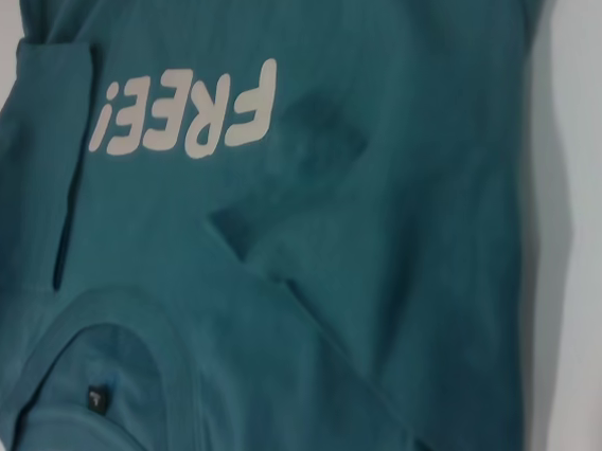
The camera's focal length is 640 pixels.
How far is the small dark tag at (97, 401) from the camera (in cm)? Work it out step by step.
Real span ~ 1.4 cm
Edges: (96, 412), (99, 387)
Span in pixels = sqrt((99 - 96)**2 + (412 - 387)**2) = 25 px
Distance = focal length * real span / span in pixels = 640 * 1.4 / 25 = 35.8 cm
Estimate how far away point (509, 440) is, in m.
0.21
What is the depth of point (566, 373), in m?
0.21
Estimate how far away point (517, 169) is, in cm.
23.4
